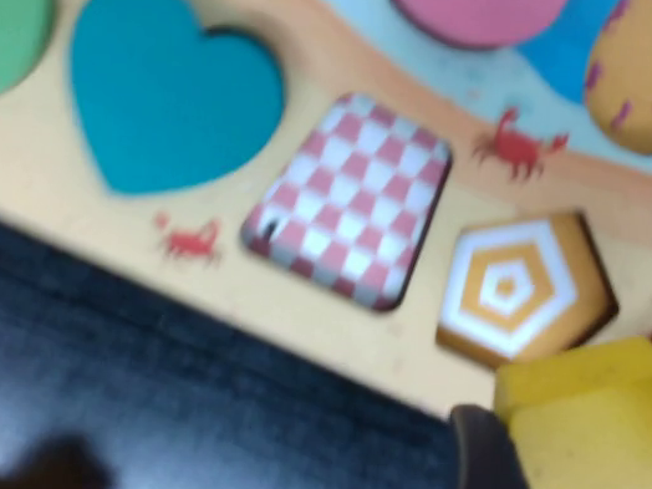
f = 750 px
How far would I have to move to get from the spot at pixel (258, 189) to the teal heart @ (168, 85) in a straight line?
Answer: 23mm
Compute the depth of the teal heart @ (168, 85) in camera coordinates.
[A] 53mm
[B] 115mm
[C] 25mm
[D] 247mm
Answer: [B]
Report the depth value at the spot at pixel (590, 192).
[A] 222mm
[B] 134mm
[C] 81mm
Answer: [B]
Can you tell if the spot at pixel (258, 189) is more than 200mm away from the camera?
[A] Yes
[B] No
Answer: [B]
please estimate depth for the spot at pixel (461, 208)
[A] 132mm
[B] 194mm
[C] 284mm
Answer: [A]
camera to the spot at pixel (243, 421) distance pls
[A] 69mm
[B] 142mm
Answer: [B]
